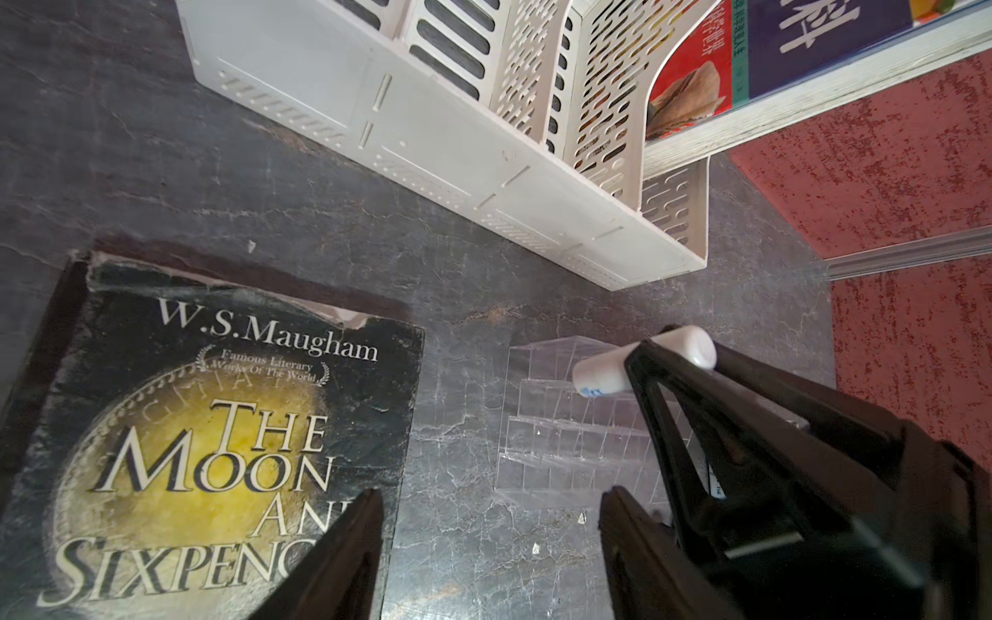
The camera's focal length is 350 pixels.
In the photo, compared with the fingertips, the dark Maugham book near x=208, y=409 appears higher.
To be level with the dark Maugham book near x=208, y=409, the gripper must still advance 5.5 centimeters.
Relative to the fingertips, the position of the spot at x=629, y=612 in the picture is lower.
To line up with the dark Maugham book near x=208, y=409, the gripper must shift left.
